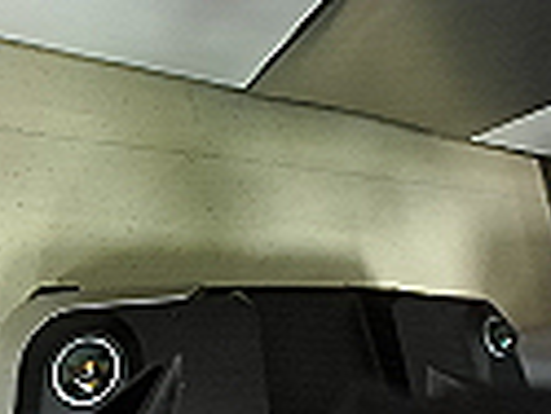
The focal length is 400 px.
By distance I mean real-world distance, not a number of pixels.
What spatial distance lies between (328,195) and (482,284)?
516 mm

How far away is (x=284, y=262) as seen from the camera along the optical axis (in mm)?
792

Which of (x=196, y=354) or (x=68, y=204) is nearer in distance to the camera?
(x=196, y=354)

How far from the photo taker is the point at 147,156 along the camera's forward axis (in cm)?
70.1

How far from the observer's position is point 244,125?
2.701 ft

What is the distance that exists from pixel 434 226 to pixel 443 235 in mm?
34

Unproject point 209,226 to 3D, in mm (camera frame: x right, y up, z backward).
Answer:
(-122, -37, -728)

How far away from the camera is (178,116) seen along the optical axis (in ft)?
2.46

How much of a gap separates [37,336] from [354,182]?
29.61 inches

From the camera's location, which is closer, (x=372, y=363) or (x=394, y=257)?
(x=372, y=363)

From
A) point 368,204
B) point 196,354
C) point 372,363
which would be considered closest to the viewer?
point 196,354

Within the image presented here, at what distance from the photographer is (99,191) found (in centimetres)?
64.3

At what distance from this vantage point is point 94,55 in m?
0.59

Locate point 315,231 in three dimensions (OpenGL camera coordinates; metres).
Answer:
(0.081, -0.051, -0.850)

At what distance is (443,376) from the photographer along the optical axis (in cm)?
14.1

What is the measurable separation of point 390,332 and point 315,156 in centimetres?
47.1

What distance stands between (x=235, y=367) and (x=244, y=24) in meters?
0.46

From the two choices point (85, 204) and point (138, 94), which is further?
point (138, 94)

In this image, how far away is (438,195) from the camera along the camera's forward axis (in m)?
1.09

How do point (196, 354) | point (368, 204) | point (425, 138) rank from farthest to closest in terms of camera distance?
point (425, 138) > point (368, 204) > point (196, 354)

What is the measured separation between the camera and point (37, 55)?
2.109 feet

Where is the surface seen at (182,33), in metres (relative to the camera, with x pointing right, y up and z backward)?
(-0.135, 0.253, -0.571)

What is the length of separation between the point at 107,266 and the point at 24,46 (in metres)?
0.40
